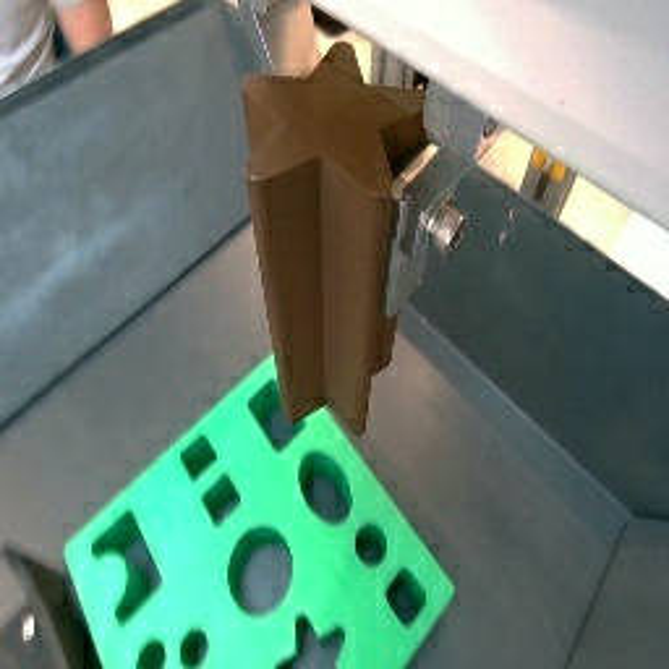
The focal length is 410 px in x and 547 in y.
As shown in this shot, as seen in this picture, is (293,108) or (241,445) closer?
(293,108)

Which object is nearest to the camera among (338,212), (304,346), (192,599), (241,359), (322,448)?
(338,212)

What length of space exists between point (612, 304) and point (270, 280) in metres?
0.321

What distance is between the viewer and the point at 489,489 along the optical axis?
1.318 ft

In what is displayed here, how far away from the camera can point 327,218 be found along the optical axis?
111 millimetres

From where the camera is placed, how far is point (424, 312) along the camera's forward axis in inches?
19.16

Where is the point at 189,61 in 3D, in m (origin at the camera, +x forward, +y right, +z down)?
(0.503, -0.171, -0.254)

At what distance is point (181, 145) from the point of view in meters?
0.509

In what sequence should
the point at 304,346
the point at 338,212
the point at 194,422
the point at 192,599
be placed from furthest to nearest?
1. the point at 194,422
2. the point at 192,599
3. the point at 304,346
4. the point at 338,212

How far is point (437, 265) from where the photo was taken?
44.0 cm

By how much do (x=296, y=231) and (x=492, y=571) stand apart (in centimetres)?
35.5

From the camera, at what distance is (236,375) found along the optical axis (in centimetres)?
46.3

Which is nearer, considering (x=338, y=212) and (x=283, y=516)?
(x=338, y=212)

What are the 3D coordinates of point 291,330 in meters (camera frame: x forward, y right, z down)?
(0.133, -0.012, -0.001)

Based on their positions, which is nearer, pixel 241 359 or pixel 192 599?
pixel 192 599

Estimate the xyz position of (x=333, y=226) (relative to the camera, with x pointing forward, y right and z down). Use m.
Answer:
(0.111, 0.002, -0.022)

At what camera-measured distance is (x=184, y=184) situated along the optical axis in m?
0.516

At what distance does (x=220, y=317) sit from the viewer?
499mm

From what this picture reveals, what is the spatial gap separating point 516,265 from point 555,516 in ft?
0.609

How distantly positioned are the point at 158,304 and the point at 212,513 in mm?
230

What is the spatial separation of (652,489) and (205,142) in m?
0.559

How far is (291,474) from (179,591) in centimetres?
11.3

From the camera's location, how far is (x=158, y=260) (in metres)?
0.508
